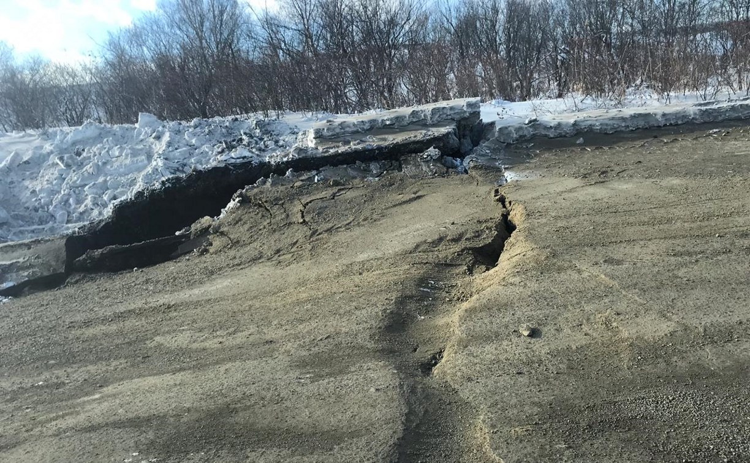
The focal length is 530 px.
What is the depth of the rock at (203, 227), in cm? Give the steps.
Edge pixels: (190, 233), (214, 218)
Actual span: about 37.4 cm
Span in pixels = sqrt((214 - 190)^2 + (233 - 218)^2) = 28 px
Depth = focal length * actual span / span in pixels = 530 * 37.4 / 28 = 707.9 cm
